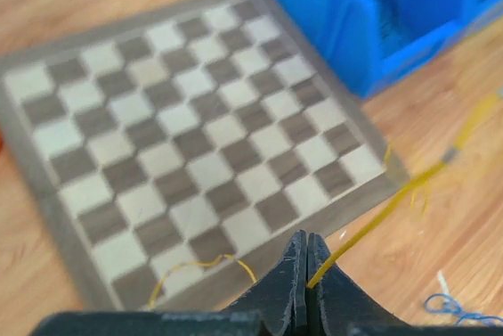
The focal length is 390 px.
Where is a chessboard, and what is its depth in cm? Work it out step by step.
Location: (194, 142)
Edge pixels: (39, 209), (327, 67)
Size in pixels = √((327 - 39)² + (209 - 67)²) = 321 px
Physical size ≈ 28.5 cm
Depth = focal length · physical size / size in pixels = 390 · 28.5 / 321 = 34.6 cm
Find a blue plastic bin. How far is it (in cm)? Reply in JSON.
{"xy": [425, 11], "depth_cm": 43.9}
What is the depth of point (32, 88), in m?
0.328
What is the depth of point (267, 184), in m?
0.336
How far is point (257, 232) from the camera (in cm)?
31.9
